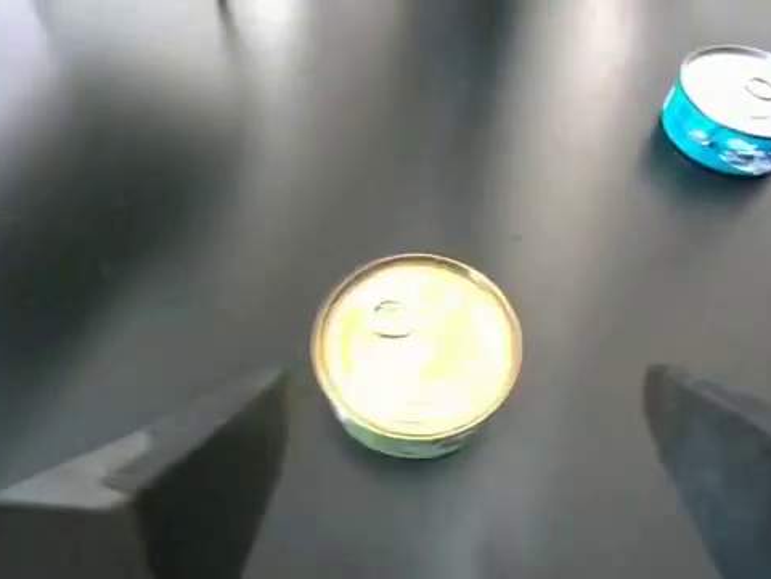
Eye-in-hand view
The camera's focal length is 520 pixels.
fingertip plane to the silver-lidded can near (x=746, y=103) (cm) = 23.2
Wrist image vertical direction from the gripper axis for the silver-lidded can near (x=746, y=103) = up
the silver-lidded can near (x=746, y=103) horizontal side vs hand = right
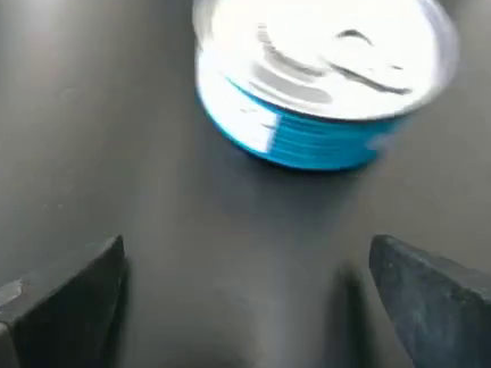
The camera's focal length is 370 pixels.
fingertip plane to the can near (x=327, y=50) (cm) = 2.2
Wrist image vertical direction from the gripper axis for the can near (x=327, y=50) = up
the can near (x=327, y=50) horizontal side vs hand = right
